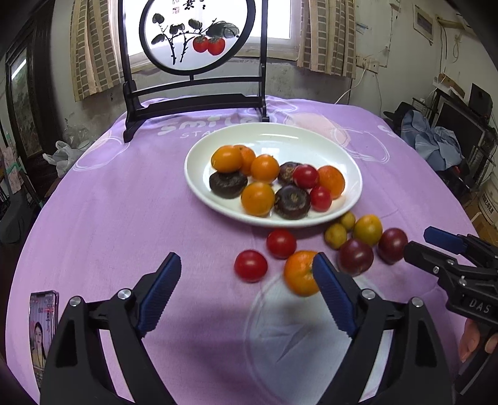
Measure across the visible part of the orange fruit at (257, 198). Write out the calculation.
Real size ~ 3.5 cm
Endpoints: (241, 196), (274, 201)
Size in pixels = sqrt((274 - 241)**2 + (201 - 196)**2) = 33 px
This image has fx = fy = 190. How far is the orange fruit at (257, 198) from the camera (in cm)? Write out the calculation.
Depth = focal length * real size / size in pixels = 190 * 3.5 / 33 = 20.2 cm
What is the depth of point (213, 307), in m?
0.153
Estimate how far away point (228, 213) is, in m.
0.183
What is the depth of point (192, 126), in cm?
39.8
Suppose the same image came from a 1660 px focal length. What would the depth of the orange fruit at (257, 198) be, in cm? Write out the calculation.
Depth = focal length * real size / size in pixels = 1660 * 3.5 / 33 = 176.1 cm
